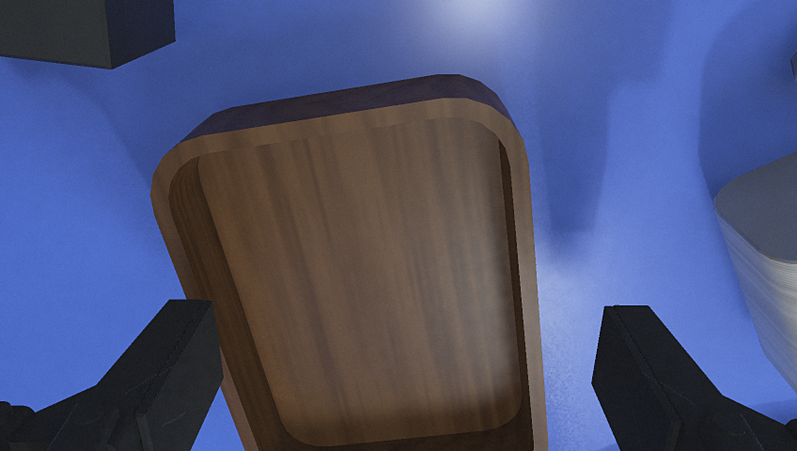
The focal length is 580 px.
Question: how far forward along the gripper's axis is the tray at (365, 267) relative to the finger tips
Give it in inches.
Answer: 0.9 inches

Question: how far forward along the gripper's axis is the point at (724, 79) relative to the finger tips
Give it in inches.
Answer: 1.0 inches

Question: how far forward along the gripper's axis is the point at (378, 293) relative to the finger tips
Give it in inches.
Answer: 1.0 inches

Question: how far forward along the gripper's axis is the point at (626, 104) relative to the finger tips
Give it in inches.
Answer: 1.0 inches

Question: Looking through the gripper camera, what's the vertical distance between the gripper's aim line and the tray (inches)?
Answer: Up by 0.3 inches

Question: Need to align with the point at (724, 79): what's my horizontal and vertical correction (inches)?
Answer: Right by 2.8 inches, up by 2.2 inches

Question: Is the gripper more to the left than the point at (626, 104) is? Answer yes or no.
Answer: Yes

